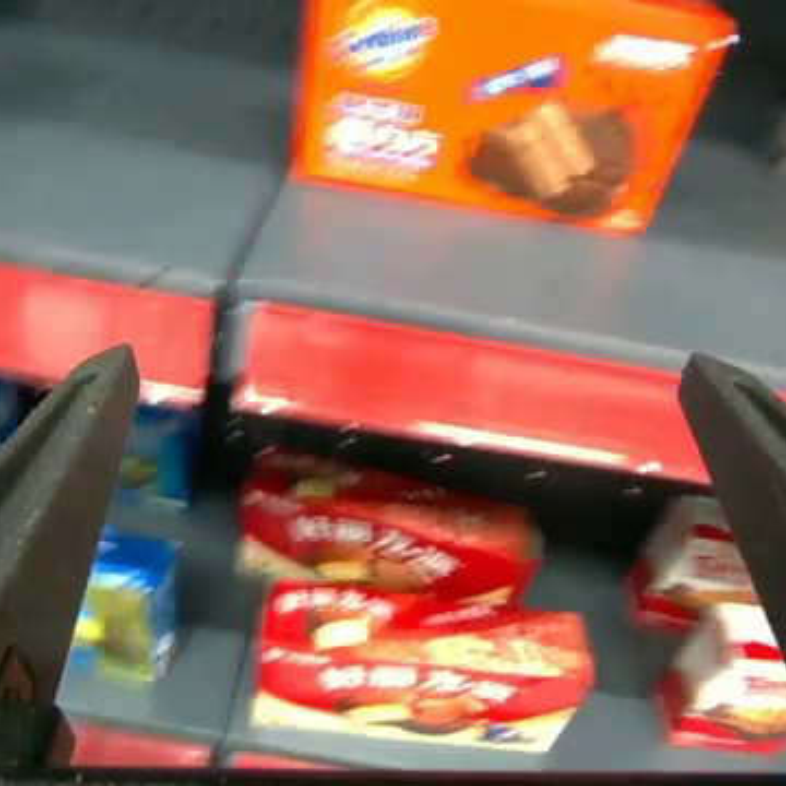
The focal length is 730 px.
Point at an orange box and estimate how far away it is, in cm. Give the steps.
Pixel: (509, 110)
Opposite edges: (301, 78), (694, 121)
Size in pixels = sqrt((694 - 301)^2 + (121 - 78)^2) = 395 px
Physical size ≈ 18.2 cm
Depth = focal length * physical size / size in pixels = 730 * 18.2 / 395 = 33.6 cm
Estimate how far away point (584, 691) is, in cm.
51.6
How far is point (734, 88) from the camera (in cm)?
50.2
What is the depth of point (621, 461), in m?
0.300
